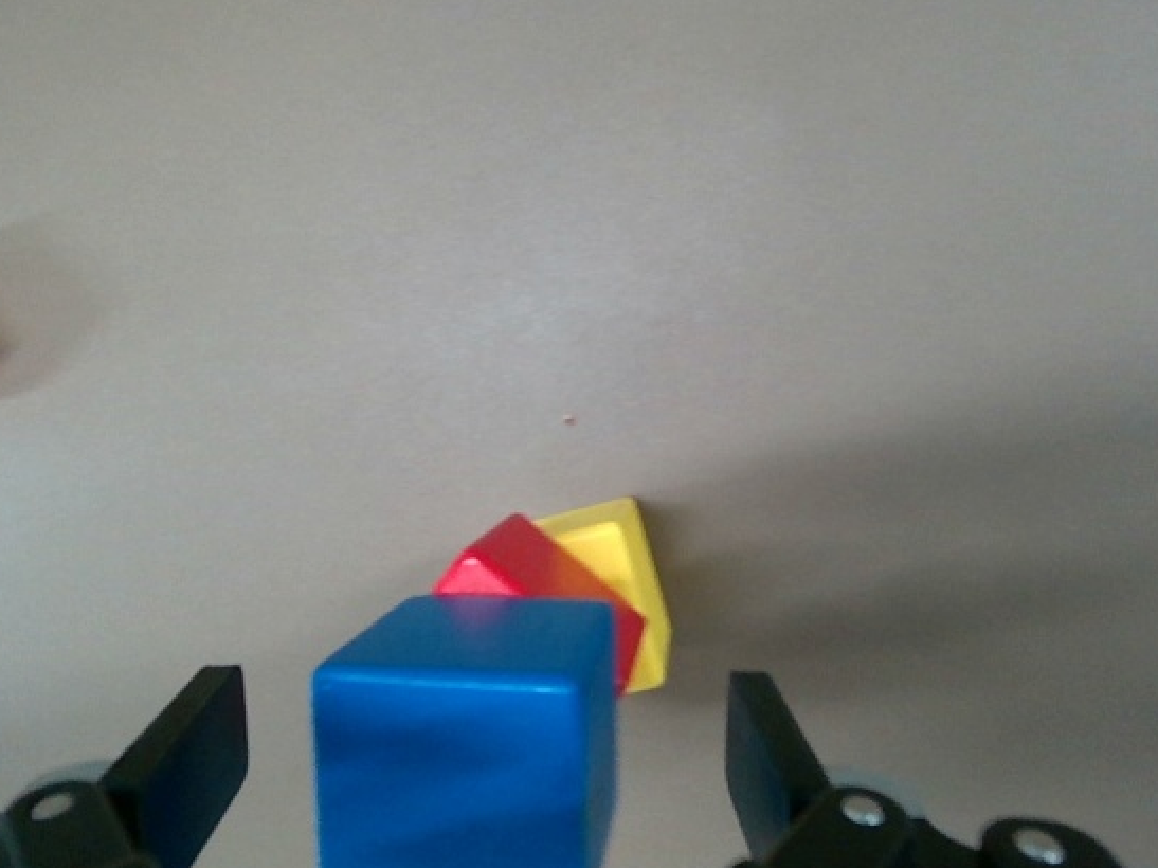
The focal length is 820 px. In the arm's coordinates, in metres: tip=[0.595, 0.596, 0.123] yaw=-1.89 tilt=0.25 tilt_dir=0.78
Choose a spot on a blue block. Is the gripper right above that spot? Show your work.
Blue block: pixel (466, 710)
Going straight down, the gripper lands at: (495, 693)
Error right in the picture ≈ 0.002 m
Error up in the picture ≈ 0.006 m, ignoring height (the point only appears below the landing spot because of the viewpoint)
Picture right, in the arm's axes = (cos(yaw), sin(yaw)) = (cos(-1.89), sin(-1.89)) = (-0.314, -0.949)
Picture up, in the arm's axes = (-sin(yaw), cos(yaw)) = (0.949, -0.314)
Move = error right × picture right + error up × picture up = 0.002 × (-0.314, -0.949) + 0.006 × (0.949, -0.314) = (0.005, -0.004) m
New position = tip + move = (0.595, 0.596) + (0.005, -0.004) = (0.600, 0.592) m
Distance to move = √(0.005² + (-0.004)²) = 0.006 m
Lined up (within 0.02 m)? 0.006 < 0.02, so yes
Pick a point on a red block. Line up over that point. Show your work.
Red block: pixel (513, 559)
Going straight down, the gripper lands at: (495, 693)
Error right in the picture ≈ -0.008 m, ignoring height (the point only appears right of the landing spot because of the viewpoint)
Error up in the picture ≈ 0.017 m
Picture right, in the arm's axes = (cos(yaw), sin(yaw)) = (cos(-1.89), sin(-1.89)) = (-0.314, -0.949)
Picture up, in the arm's axes = (-sin(yaw), cos(yaw)) = (0.949, -0.314)
Move = error right × picture right + error up × picture up = -0.008 × (-0.314, -0.949) + 0.017 × (0.949, -0.314) = (0.019, 0.002) m
New position = tip + move = (0.595, 0.596) + (0.019, 0.002) = (0.614, 0.598) m
Distance to move = √(0.019² + 0.002²) = 0.019 m
Already lined up (within 0.02 m)? 0.019 < 0.02, so yes
